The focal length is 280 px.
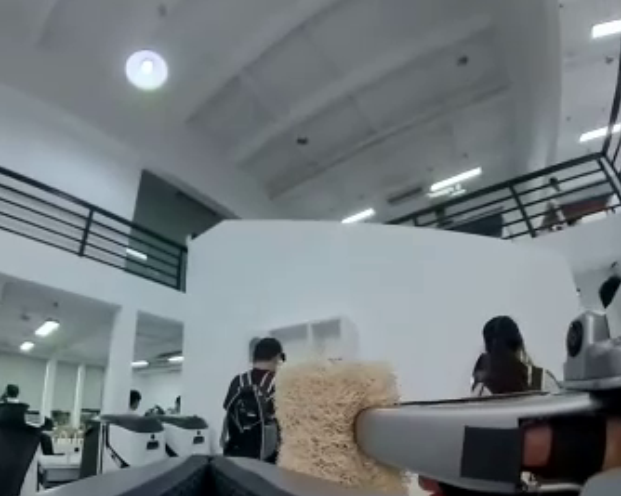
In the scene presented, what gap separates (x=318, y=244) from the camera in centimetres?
285.5

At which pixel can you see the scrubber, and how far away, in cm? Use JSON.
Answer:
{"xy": [335, 426], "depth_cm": 13.1}

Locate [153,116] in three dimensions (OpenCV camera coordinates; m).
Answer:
(-2.438, -2.395, 4.239)

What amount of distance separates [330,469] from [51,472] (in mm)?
3103

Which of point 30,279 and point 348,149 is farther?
point 348,149

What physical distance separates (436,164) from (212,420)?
6.831m

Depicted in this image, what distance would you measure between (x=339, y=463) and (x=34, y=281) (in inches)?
124.26

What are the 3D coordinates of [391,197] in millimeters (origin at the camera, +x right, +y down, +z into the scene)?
(1932, -1206, 7195)

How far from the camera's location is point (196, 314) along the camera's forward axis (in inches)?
131.08

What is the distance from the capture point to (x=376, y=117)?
5.759 metres

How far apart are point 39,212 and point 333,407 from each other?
3.629m

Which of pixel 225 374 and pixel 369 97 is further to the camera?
pixel 369 97

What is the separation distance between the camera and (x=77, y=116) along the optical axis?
115.37 inches

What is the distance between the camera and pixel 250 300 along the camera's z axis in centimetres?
297.1

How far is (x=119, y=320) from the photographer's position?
2.593 m

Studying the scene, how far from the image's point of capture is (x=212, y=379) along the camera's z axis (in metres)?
2.731

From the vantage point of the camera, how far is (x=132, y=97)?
3.945 meters

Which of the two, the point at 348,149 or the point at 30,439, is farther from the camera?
the point at 348,149
